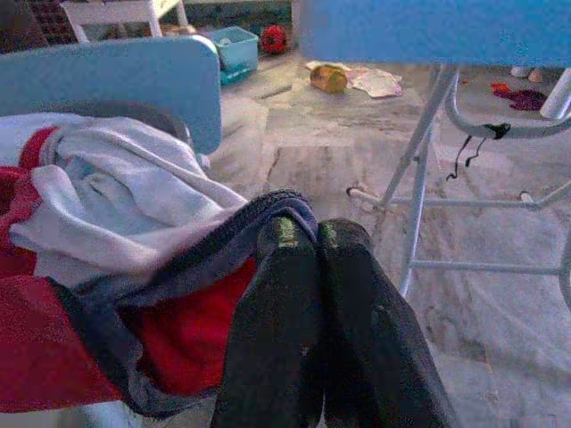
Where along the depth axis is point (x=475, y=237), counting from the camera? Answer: 91.4 centimetres.
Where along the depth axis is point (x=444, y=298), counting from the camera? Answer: 81.6 centimetres.
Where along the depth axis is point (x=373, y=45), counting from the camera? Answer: 20.2 centimetres.
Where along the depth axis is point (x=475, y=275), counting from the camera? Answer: 84.9 centimetres.
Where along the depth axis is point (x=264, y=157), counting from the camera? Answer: 120.3 centimetres.
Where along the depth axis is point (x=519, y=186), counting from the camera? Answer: 104.2 centimetres.
